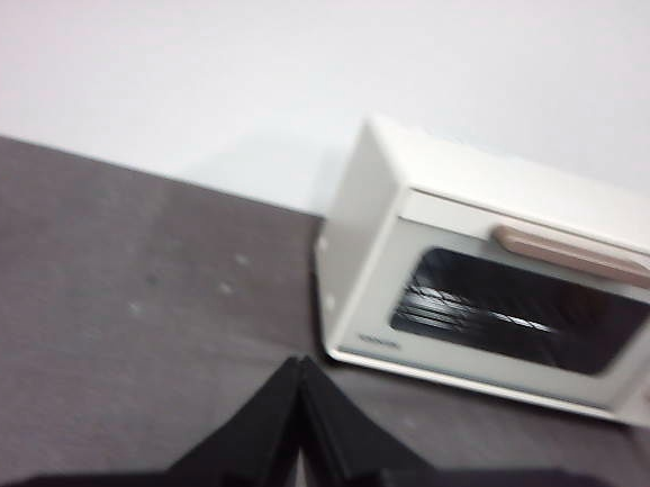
### The handle located at (518, 242), left of the hand or right of it?
right

### Report the distance the handle located at (518, 242) lies ahead of the fingertips along the gripper's heading. No need to be exact.
25 centimetres

